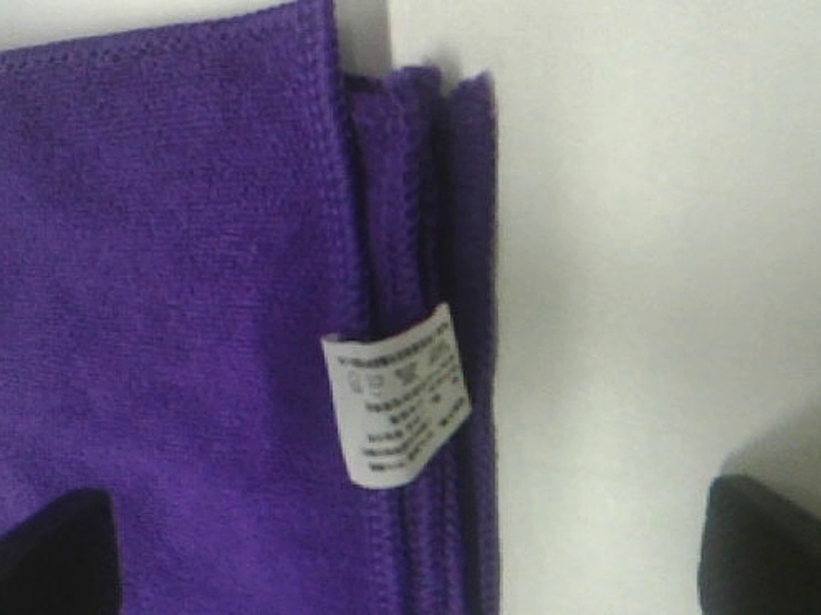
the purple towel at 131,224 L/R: Left.
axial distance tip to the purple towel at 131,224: 0.040 meters.
